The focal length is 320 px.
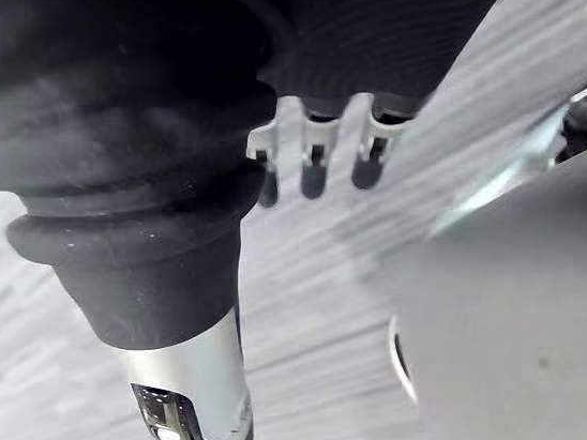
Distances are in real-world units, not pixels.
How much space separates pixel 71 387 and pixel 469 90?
1.143m

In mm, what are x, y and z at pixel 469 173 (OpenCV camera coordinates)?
(277, -72, 518)

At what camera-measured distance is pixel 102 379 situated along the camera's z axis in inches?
31.83

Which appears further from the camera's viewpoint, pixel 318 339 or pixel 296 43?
pixel 318 339

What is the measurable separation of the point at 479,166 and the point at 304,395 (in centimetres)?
51.6

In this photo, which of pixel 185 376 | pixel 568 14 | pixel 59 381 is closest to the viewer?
pixel 185 376

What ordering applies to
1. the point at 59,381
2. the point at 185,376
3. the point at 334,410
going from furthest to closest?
the point at 59,381 → the point at 334,410 → the point at 185,376

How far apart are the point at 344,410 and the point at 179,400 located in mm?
634

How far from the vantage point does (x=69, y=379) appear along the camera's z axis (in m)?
0.847

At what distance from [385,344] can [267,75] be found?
58.3 cm

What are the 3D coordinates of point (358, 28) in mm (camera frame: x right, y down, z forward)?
(13, -38, 68)

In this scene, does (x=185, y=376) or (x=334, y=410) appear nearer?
(x=185, y=376)

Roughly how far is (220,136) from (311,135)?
0.109 meters

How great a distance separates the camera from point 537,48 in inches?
19.25

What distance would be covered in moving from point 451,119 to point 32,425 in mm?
1334

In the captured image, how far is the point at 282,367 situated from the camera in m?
0.633

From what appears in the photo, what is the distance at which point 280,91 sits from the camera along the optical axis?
95 millimetres

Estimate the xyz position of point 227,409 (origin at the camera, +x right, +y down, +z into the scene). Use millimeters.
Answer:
(-14, 39, 65)

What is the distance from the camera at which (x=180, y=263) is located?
54 mm

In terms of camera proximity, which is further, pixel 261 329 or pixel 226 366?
pixel 261 329

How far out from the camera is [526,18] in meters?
0.494

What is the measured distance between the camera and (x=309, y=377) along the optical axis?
0.614 m

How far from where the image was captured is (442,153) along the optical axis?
531mm
